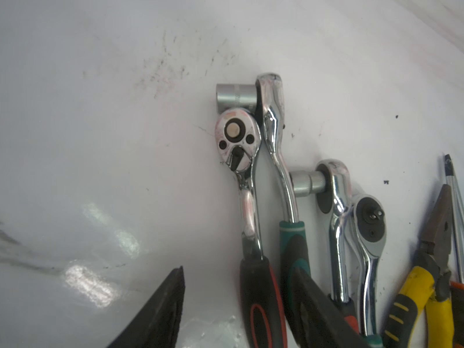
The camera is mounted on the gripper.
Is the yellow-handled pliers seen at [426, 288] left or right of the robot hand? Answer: right
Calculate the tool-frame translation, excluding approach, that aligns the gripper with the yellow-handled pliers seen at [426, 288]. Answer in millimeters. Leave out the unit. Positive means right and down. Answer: [141, 52]
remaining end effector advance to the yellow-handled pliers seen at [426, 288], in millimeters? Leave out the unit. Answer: 30
